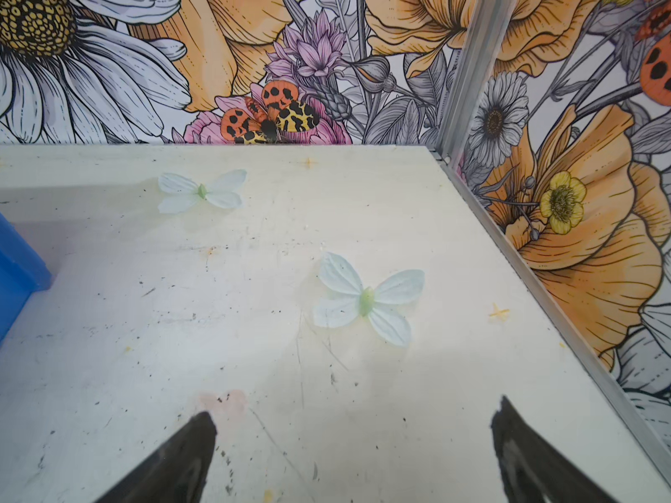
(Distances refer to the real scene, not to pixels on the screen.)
**Distance, the point at (547, 67) to the point at (553, 41)? Round it. Answer in a sentence.**
The distance separating the point at (547, 67) and the point at (553, 41) is roughly 2 cm.

**Is the gap between the camera and the point at (547, 67) smaller than 10 cm?**
nope

**How far does the camera sit from the point at (512, 347)? Round it. Answer in a sentence.**
The point at (512, 347) lies at roughly 23 cm from the camera.

**Who is nearer to the camera, the point at (76, 167) or the point at (222, 102)? Answer in a sentence.**
Looking at the point at (76, 167) and the point at (222, 102), what sits nearer the lens is the point at (76, 167).

**How much is the distance from the point at (222, 102) to the point at (260, 115)? Round it. Answer in a sentence.**
Measured in 3D, the distance from the point at (222, 102) to the point at (260, 115) is 5 cm.

**Say how far the point at (512, 347) is from the point at (287, 347). Round it. Answer in a sentence.**
The distance of the point at (512, 347) from the point at (287, 347) is about 19 cm.

**the point at (287, 347) or the point at (553, 41) nearer to camera
Answer in a sentence.**
Between the point at (287, 347) and the point at (553, 41), the lens is nearest to the point at (287, 347).

